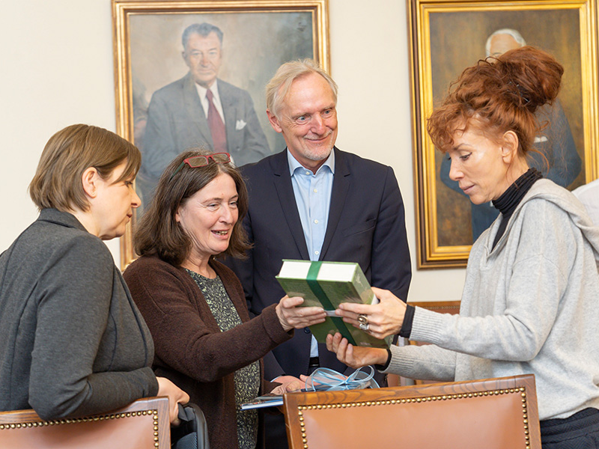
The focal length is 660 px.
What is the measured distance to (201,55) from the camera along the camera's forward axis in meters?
4.04

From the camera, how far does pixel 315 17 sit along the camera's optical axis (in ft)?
13.3

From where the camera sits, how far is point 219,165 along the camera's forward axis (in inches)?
91.2

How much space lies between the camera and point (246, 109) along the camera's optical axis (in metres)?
4.07

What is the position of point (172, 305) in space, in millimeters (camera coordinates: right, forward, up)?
(-382, 1991, -245)

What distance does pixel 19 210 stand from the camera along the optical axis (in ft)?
13.2

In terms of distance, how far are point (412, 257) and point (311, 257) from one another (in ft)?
4.77

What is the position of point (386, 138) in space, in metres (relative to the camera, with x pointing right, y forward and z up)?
(0.55, 4.15, 0.54)

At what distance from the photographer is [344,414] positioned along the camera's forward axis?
1.67 metres

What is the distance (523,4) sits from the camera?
415cm

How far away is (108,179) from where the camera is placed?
173cm

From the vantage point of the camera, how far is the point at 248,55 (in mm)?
4060

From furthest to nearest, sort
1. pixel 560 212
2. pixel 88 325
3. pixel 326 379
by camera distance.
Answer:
pixel 326 379 > pixel 560 212 > pixel 88 325

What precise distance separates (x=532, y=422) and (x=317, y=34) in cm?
297

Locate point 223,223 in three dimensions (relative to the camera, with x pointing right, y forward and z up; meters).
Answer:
(-0.26, 2.27, 0.00)

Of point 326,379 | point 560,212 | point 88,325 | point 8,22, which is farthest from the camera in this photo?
point 8,22

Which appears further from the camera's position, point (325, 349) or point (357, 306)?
point (325, 349)

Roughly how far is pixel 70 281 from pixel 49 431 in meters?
0.38

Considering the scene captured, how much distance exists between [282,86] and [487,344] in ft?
5.63

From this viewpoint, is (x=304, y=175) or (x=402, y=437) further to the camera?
(x=304, y=175)

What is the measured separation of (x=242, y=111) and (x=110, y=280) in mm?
2675

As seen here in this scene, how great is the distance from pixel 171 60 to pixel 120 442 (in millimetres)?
2891

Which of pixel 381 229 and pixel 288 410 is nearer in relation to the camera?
pixel 288 410
